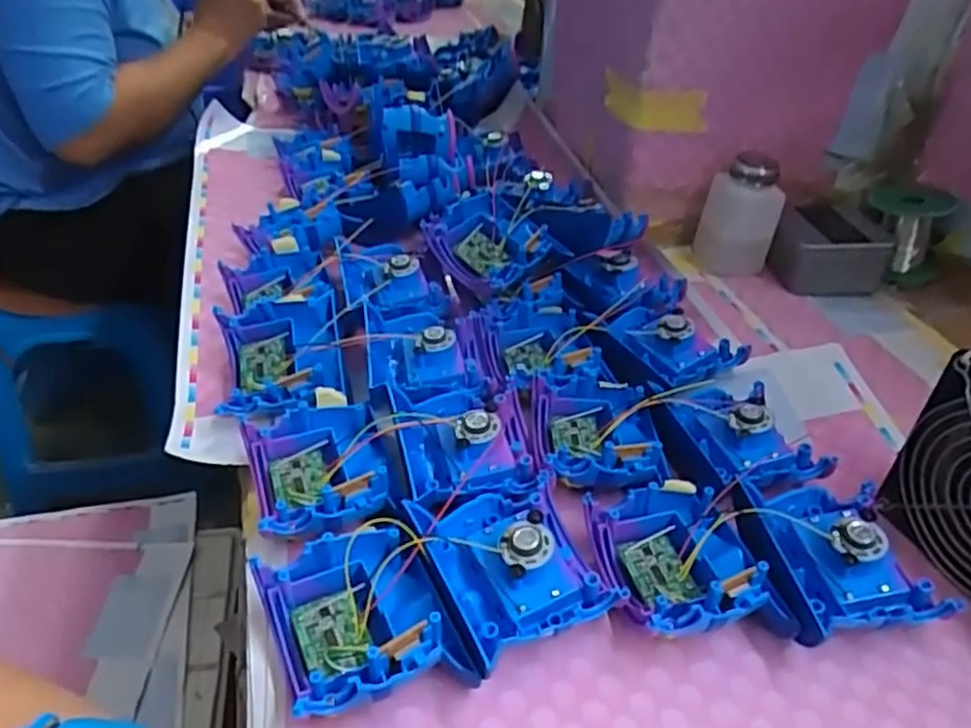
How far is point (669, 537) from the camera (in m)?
0.353
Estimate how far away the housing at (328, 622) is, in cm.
33.4
